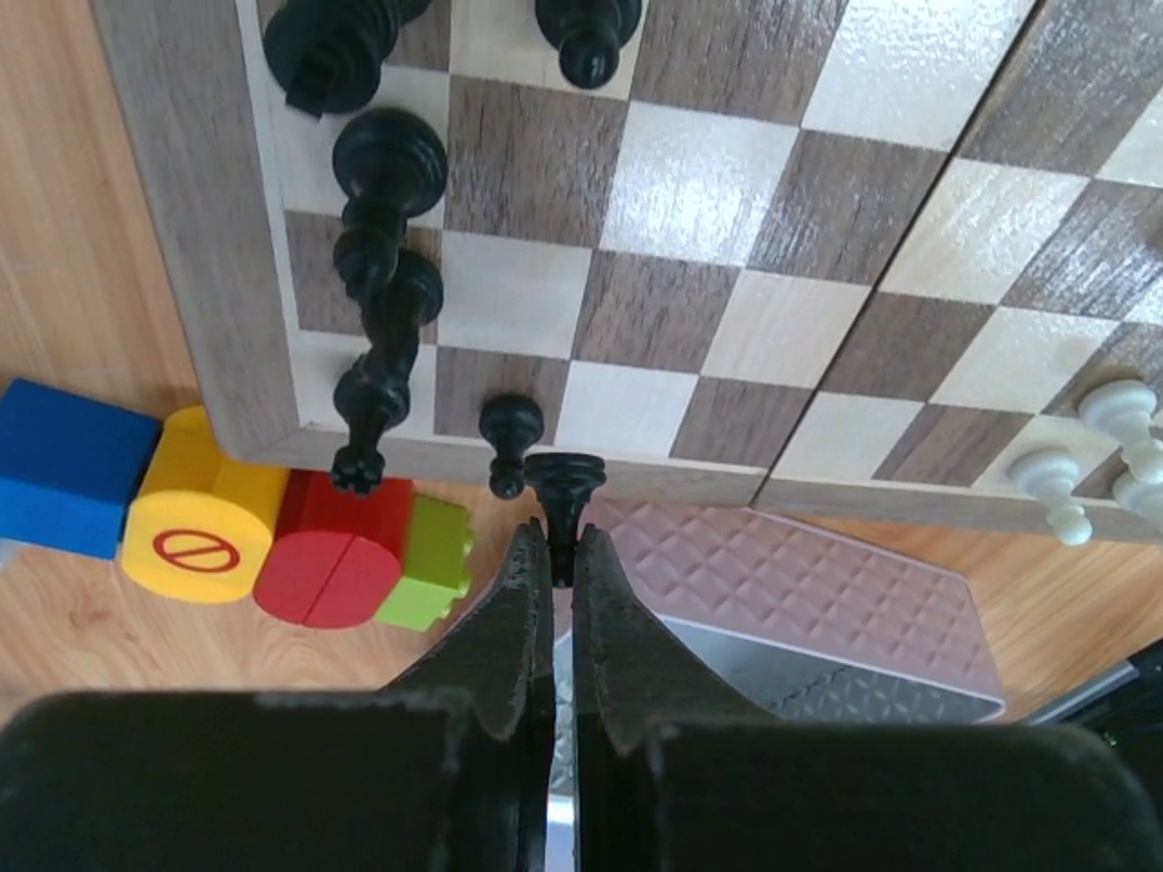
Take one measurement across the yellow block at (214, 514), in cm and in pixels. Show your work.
Physical span ≈ 3.7 cm
Opposite edges: (141, 484), (272, 539)
Span in the image = √((272 − 141)² + (539 − 484)²) = 142 px
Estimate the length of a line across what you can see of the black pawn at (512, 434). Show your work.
Physical span ≈ 2.5 cm
Opposite edges: (512, 395), (512, 498)
Span in the image = 498 − 395 = 103 px
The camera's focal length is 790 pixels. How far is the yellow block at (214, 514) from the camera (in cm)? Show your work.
Distance = focal length × physical span / span in the image = 790 × 3.7 / 142 = 20.6 cm
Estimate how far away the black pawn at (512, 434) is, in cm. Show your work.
Distance = focal length × physical span / span in the image = 790 × 2.5 / 103 = 19.2 cm
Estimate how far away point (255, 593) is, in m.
0.246
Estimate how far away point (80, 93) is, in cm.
15.4
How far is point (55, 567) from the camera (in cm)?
29.4
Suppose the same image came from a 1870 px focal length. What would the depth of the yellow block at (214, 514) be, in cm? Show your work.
Distance = focal length × physical span / span in the image = 1870 × 3.7 / 142 = 48.7 cm
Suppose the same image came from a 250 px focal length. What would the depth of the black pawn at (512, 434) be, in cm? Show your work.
Distance = focal length × physical span / span in the image = 250 × 2.5 / 103 = 6.1 cm
